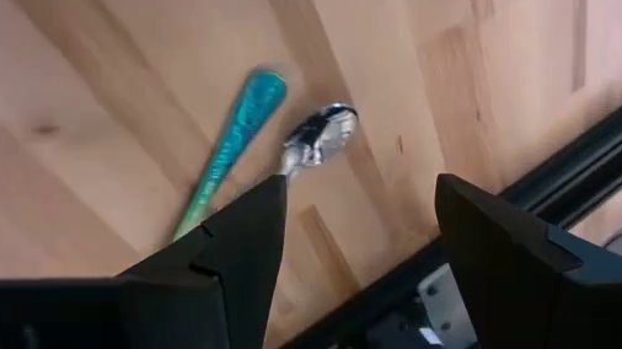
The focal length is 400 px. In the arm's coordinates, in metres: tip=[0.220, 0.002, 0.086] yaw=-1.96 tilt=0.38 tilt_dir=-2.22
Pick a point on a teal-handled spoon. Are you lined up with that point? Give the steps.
Teal-handled spoon: at (263, 94)
Where the gripper would land: (284, 86)
Gap right in the picture ≈ -0.010 m
Gap up in the picture ≈ -0.002 m
Picture right, in the arm's axes = (cos(yaw), sin(yaw)) = (cos(-1.96), sin(-1.96)) = (-0.379, -0.925)
Picture up, in the arm's axes = (-sin(yaw), cos(yaw)) = (0.925, -0.379)
Move = gap right × picture right + gap up × picture up = -0.010 × (-0.379, -0.925) + (-0.002) × (0.925, -0.379) = (0.002, 0.010) m
New position = tip + move = (0.220, 0.002) + (0.002, 0.010) = (0.222, 0.012) m
Length of the move = √(0.002² + 0.010²) = 0.010 m
Lined up (within 0.02 m)? 0.010 < 0.02, so yes
